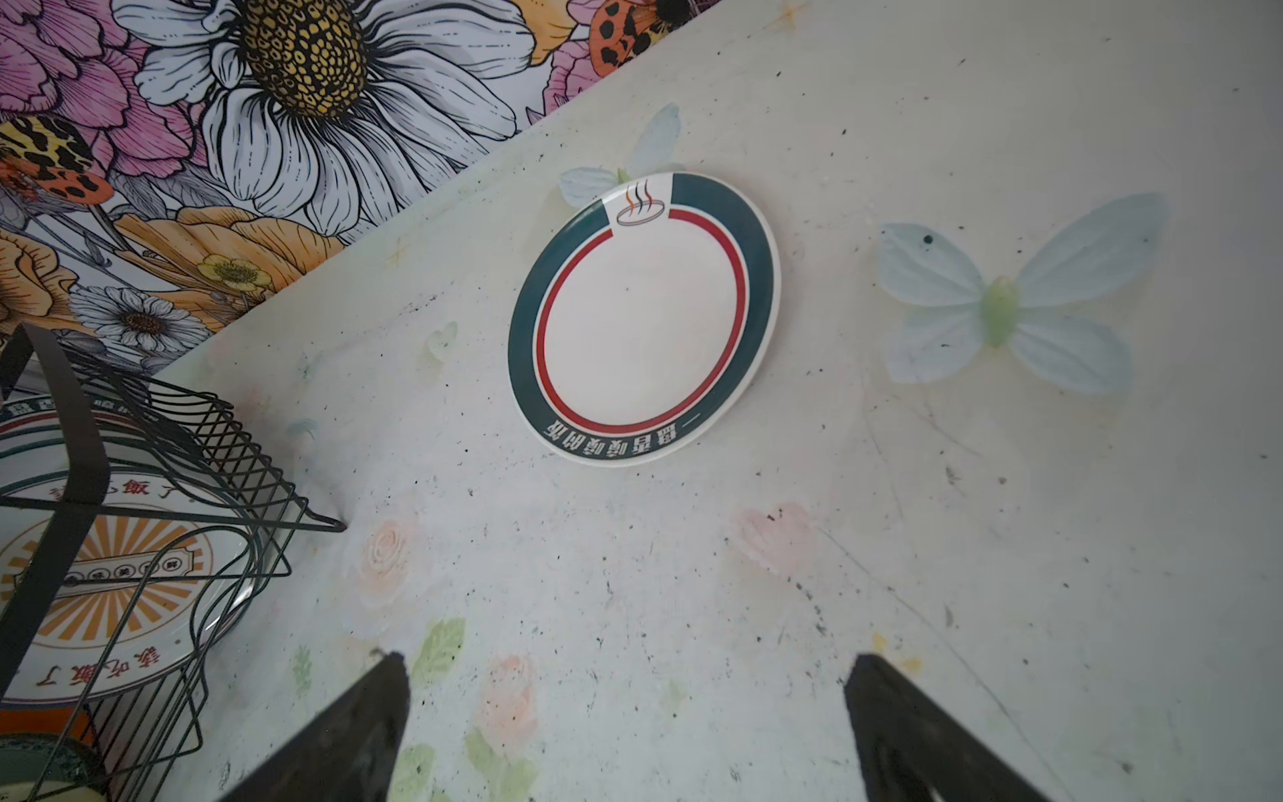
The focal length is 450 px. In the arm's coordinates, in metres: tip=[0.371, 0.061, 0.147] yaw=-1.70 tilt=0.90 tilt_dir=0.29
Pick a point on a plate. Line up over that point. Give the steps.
Plate: pixel (648, 302)
Spot straight below the gripper: (759, 628)
Offset right in the image: about -0.049 m
Offset up in the image: about 0.177 m
Image right, in the arm's axes = (cos(yaw), sin(yaw)) = (cos(-1.70), sin(-1.70)) = (-0.129, -0.992)
Image up, in the arm's axes = (-sin(yaw), cos(yaw)) = (0.992, -0.129)
Move = offset right * image right + offset up * image up = -0.049 * (-0.129, -0.992) + 0.177 * (0.992, -0.129) = (0.182, 0.026) m
Goal = tip + move = (0.371, 0.061) + (0.182, 0.026) = (0.553, 0.087) m
Length of the move = sqrt(0.182^2 + 0.026^2) = 0.184 m
Lined up to begin with (within 0.02 m)? 0.184 >= 0.02, so no
